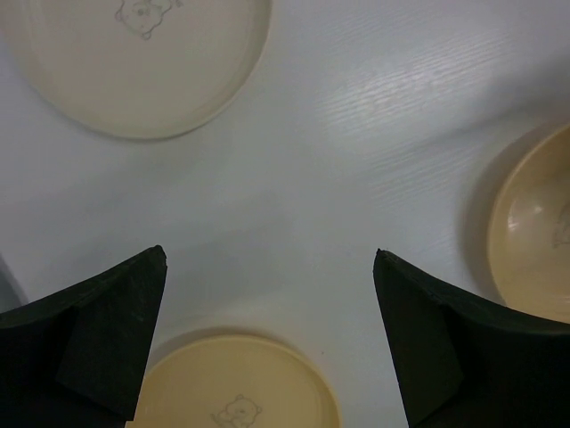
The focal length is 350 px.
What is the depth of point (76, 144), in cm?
28.4
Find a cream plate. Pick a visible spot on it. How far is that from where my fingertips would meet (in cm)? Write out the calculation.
Where the fingertips would meet: at (272, 258), depth ~ 14.9 cm
Cream plate: at (137, 69), depth ~ 26.9 cm
Forward = object depth - fingertip depth = 26.9 - 14.9 = 12.0 cm
Right of the fingertips ~ -11.0 cm
Down from the fingertips ~ -13.1 cm
Straight-line distance = sqrt(forward**2 + right**2 + down**2) = sqrt(12.0**2 + (-11.0)**2 + (-13.1)**2) = 20.9 cm
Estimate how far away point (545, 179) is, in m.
0.296
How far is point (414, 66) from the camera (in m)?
0.278
